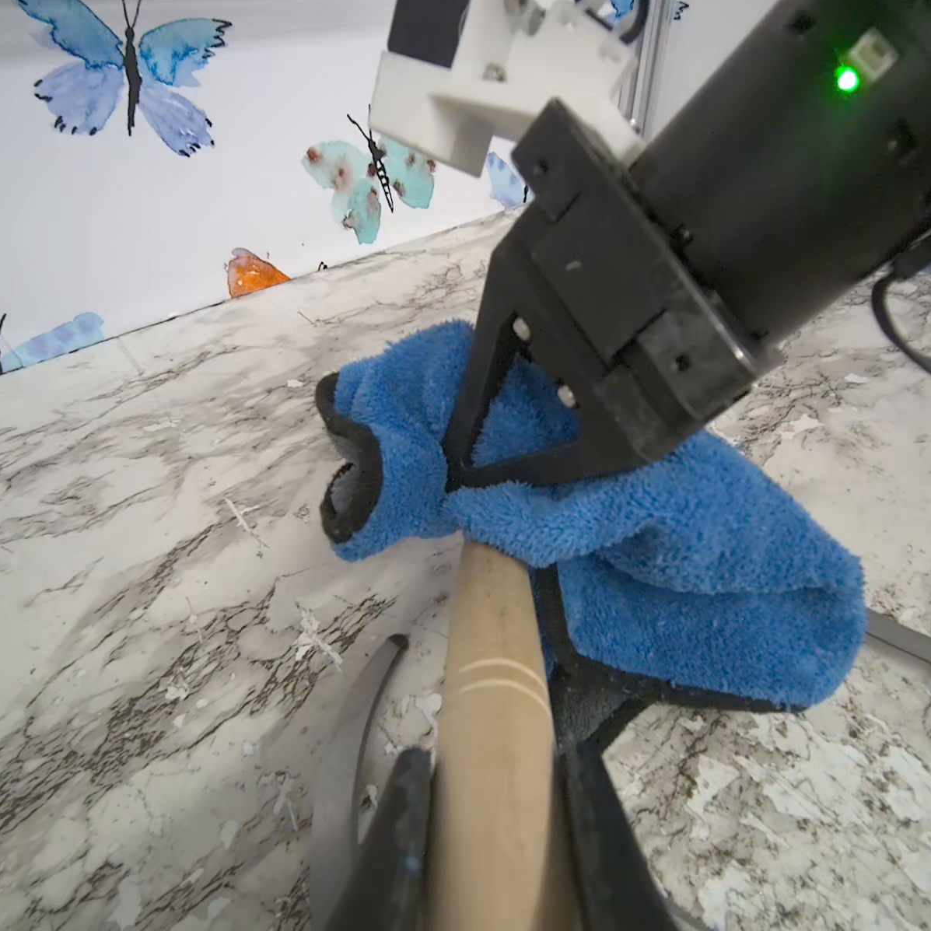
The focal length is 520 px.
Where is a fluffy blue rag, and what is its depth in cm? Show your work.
Position in the image: (712, 589)
Endpoints: (319, 405), (863, 631)
Span in pixels = √((863 - 319)² + (631 - 405)²) = 589 px
Physical span ≈ 17.5 cm
Depth = focal length × physical span / span in pixels = 520 × 17.5 / 589 = 15.4 cm
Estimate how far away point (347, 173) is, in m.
0.497
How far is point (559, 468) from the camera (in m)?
0.137
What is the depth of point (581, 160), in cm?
9.9
